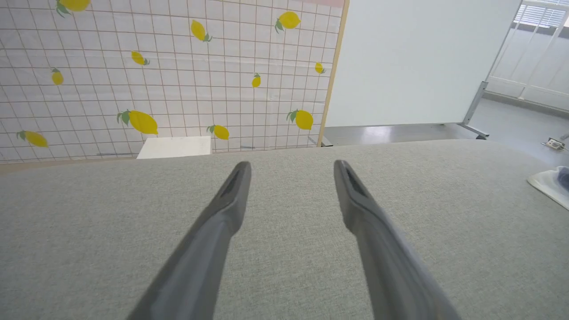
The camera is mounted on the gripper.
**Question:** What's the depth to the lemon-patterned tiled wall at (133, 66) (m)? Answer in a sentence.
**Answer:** Seen from the camera, the lemon-patterned tiled wall at (133, 66) lies at a depth of 0.656 meters.

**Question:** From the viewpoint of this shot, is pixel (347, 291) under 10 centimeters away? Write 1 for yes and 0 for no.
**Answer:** 0

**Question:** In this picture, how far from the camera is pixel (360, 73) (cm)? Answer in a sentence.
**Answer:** The estimated depth of pixel (360, 73) from the camera is 106.4 centimeters.

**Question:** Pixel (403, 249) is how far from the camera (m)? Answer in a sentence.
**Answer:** Measured from the camera, pixel (403, 249) is 0.065 meters away.

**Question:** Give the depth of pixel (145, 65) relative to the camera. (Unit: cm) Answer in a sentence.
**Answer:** The estimated depth of pixel (145, 65) from the camera is 66.2 centimeters.

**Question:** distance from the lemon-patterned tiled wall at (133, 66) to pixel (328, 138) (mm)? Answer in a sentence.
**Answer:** The estimated distance from pixel (328, 138) to the lemon-patterned tiled wall at (133, 66) is 945 millimeters.

